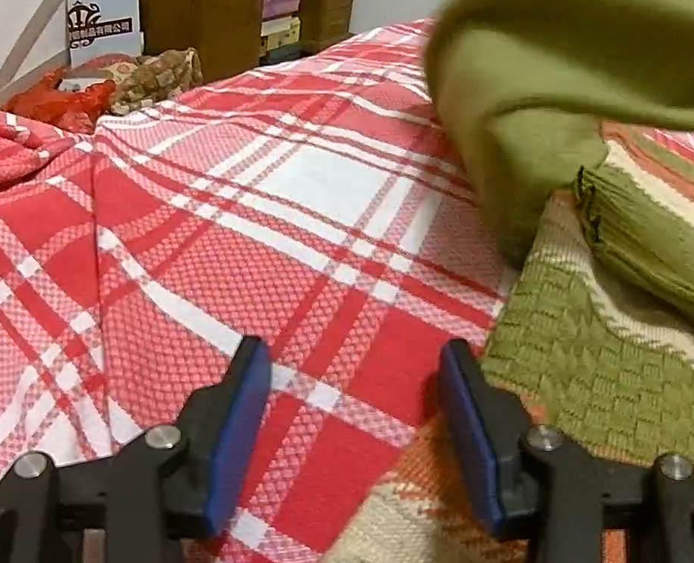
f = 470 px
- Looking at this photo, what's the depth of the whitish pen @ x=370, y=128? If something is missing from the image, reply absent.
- absent
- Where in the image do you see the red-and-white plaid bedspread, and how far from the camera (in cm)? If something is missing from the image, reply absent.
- x=61, y=261, 13.9 cm
